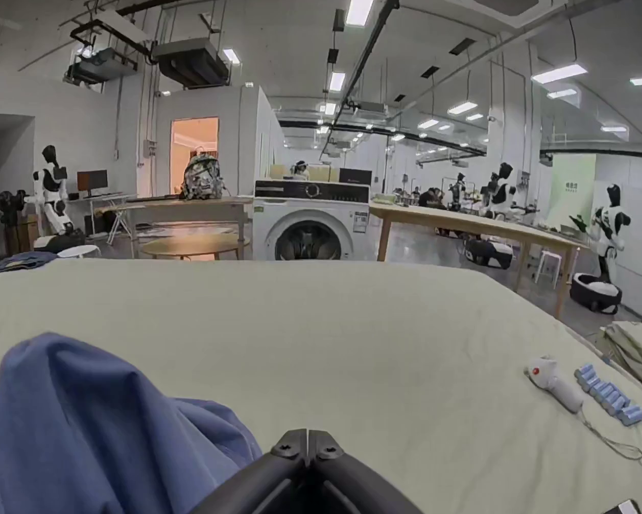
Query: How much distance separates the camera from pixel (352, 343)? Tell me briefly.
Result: The distance from the camera to pixel (352, 343) is 47.8cm.
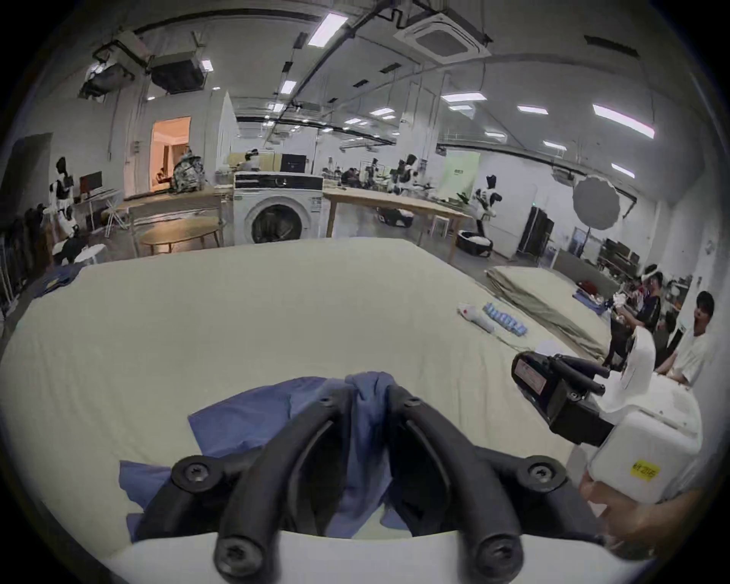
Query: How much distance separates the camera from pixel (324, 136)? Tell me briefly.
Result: The distance from the camera to pixel (324, 136) is 667.1cm.
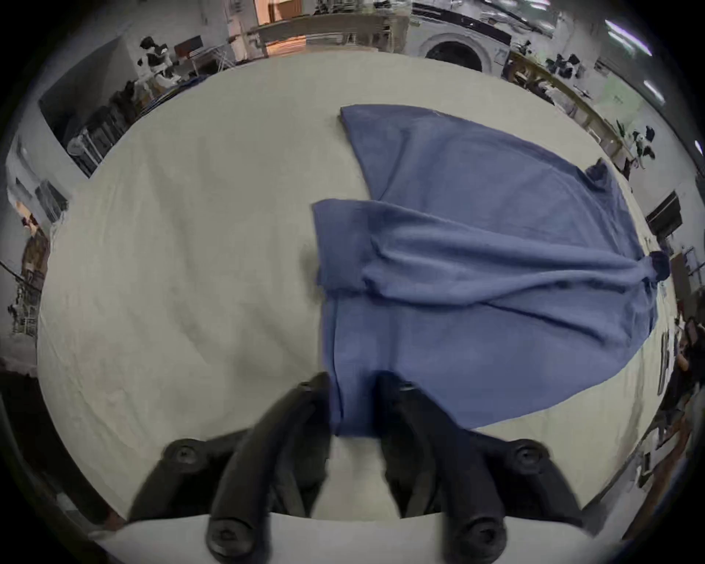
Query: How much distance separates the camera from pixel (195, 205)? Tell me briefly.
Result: The distance from the camera to pixel (195, 205) is 14.5cm.
